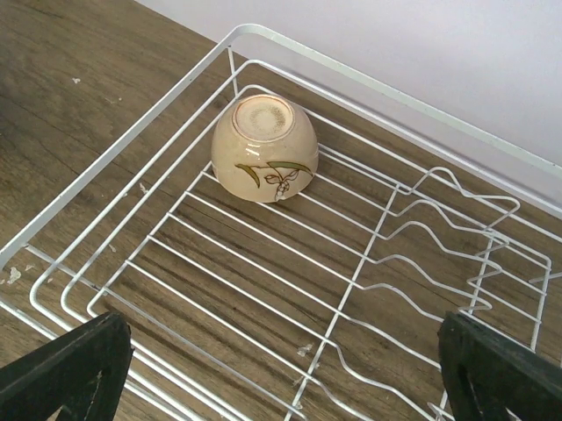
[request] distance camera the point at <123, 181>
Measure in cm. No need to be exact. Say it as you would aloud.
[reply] thirty-seven centimetres
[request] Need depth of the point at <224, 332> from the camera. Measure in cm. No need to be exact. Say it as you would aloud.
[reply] thirty-one centimetres
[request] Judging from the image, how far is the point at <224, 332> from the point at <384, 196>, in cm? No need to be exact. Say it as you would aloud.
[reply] twenty-three centimetres
